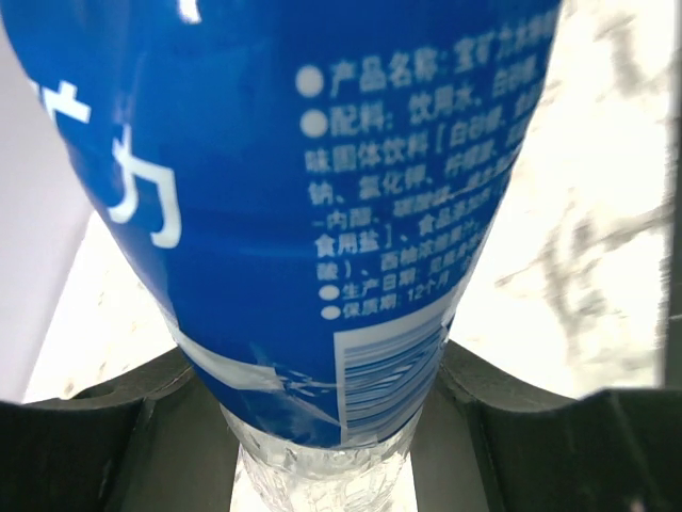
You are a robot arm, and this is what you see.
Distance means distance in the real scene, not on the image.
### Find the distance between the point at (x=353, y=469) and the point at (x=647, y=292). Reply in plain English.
Looks like 34 centimetres.

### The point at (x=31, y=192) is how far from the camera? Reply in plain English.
Approximately 55 centimetres.

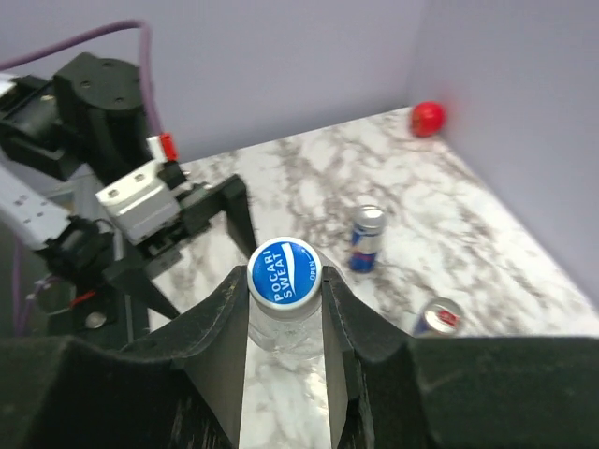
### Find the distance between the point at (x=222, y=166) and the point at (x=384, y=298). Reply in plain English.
Looks like 47 centimetres.

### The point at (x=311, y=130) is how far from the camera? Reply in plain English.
Approximately 91 centimetres.

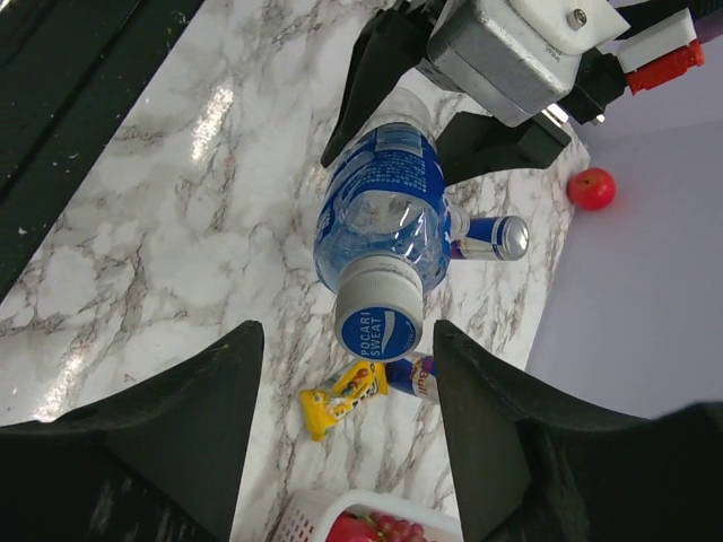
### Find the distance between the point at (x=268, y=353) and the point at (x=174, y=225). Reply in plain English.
Looks like 16 centimetres.

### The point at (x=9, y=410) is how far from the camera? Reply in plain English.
Approximately 33 centimetres.

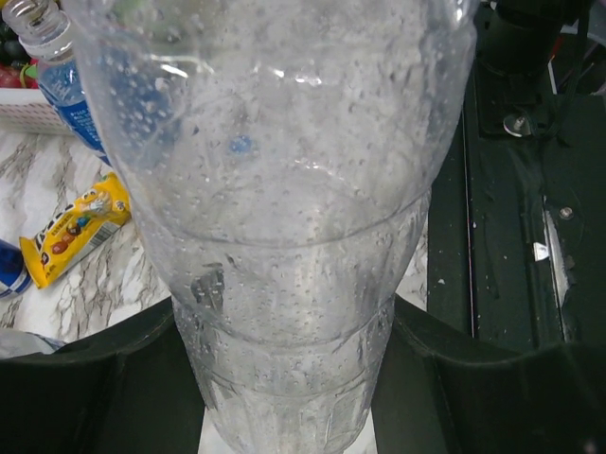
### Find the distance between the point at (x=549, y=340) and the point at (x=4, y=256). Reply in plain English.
Looks like 47 centimetres.

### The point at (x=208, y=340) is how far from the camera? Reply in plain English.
Approximately 7 centimetres.

